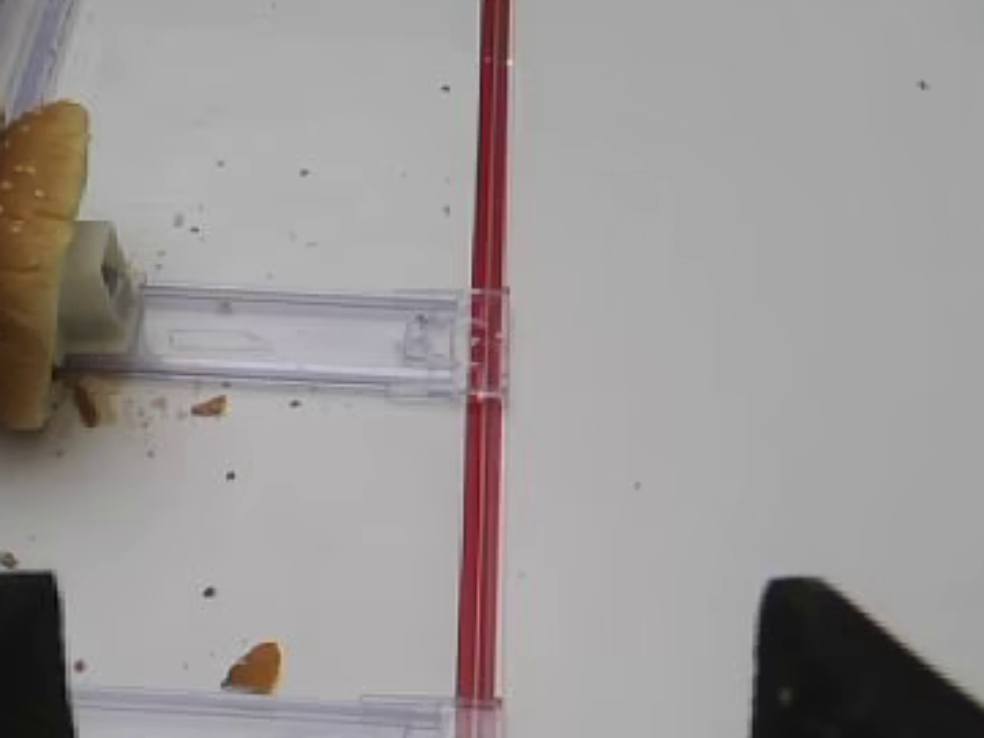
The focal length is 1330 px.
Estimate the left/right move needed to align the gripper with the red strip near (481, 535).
Right 2.1 centimeters
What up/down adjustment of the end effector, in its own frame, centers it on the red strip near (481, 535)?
Down 12.2 centimeters
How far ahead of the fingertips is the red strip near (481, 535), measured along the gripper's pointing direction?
22.5 centimeters
